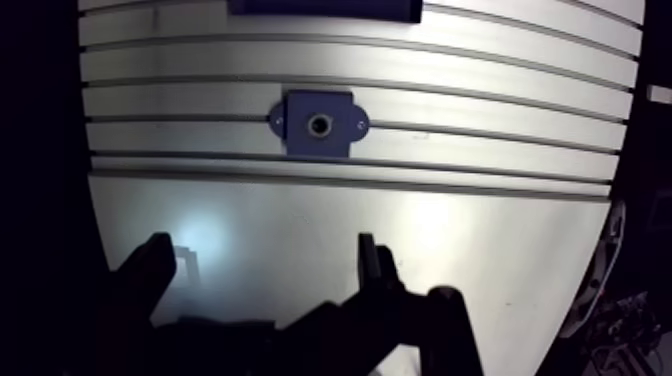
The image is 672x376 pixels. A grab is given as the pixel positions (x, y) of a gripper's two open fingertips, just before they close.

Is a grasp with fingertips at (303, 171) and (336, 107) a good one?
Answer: No

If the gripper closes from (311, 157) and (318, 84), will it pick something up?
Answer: Yes

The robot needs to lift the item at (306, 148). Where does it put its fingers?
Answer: [[314, 85], [316, 157]]

